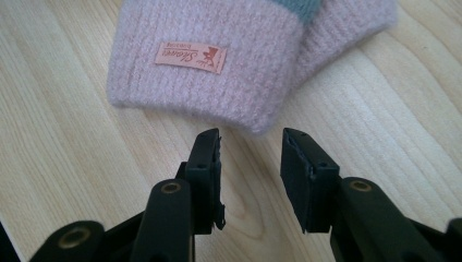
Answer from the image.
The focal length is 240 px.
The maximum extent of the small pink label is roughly 3 centimetres.
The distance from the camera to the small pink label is 10 centimetres.
